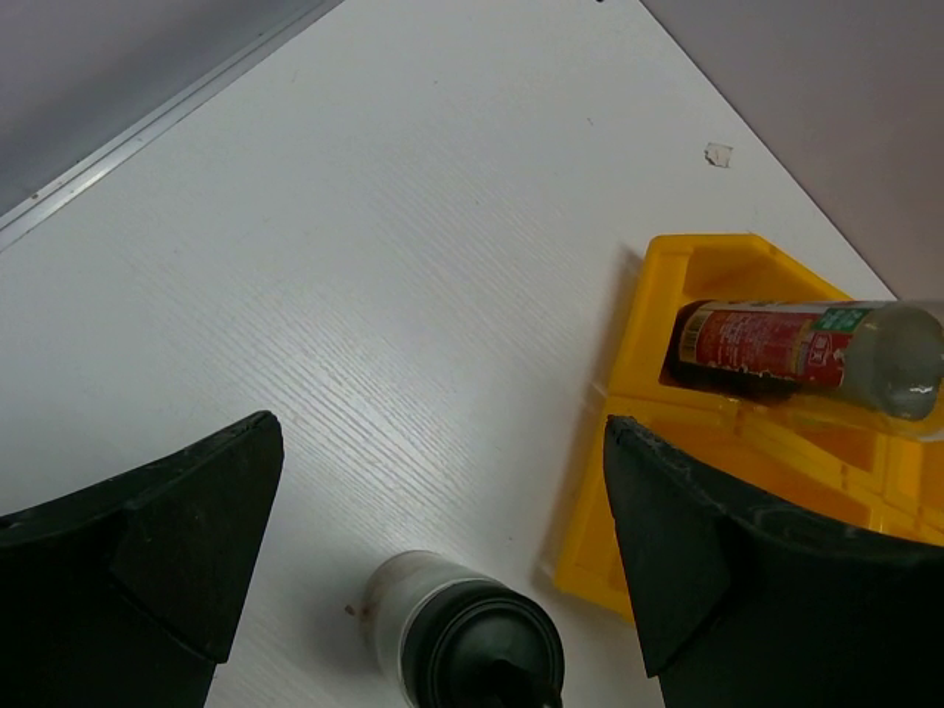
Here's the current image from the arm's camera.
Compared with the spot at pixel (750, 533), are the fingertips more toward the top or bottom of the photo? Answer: Top
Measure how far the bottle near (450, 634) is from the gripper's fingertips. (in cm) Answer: 11.0 centimeters
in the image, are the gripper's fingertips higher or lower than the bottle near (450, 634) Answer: Higher
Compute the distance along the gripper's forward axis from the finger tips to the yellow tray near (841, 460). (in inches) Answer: 3.8 inches
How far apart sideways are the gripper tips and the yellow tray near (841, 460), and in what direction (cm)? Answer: Right 24.1 centimeters
